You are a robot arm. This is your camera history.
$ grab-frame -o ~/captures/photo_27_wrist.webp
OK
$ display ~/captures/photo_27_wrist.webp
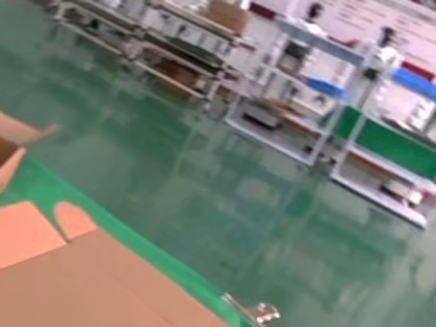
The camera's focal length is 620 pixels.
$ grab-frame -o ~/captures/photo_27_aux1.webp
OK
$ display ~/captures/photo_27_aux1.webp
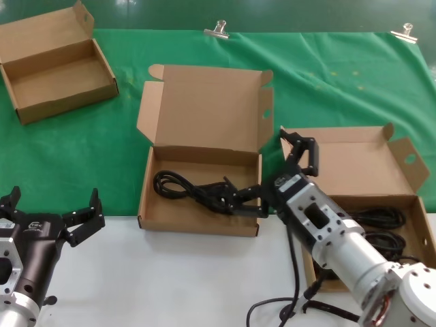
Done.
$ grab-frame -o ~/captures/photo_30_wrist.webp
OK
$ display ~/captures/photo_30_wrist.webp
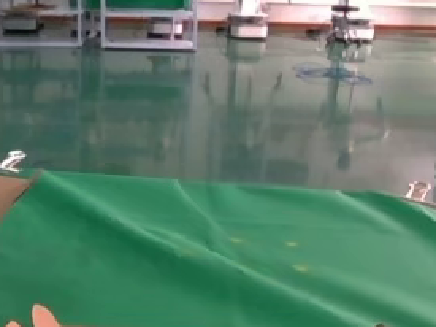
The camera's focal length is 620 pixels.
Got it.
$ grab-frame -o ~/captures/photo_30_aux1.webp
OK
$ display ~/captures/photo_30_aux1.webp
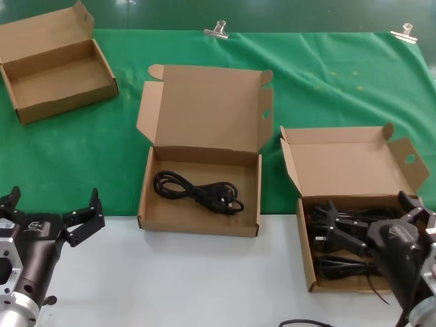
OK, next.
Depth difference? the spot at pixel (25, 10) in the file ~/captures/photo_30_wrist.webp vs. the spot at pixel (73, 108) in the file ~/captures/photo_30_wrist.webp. about 1.76 metres
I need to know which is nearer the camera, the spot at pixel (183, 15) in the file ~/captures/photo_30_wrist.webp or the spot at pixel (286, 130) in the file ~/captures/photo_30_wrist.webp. the spot at pixel (286, 130) in the file ~/captures/photo_30_wrist.webp
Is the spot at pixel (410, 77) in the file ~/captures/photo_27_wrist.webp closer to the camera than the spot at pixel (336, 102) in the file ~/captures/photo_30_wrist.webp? no
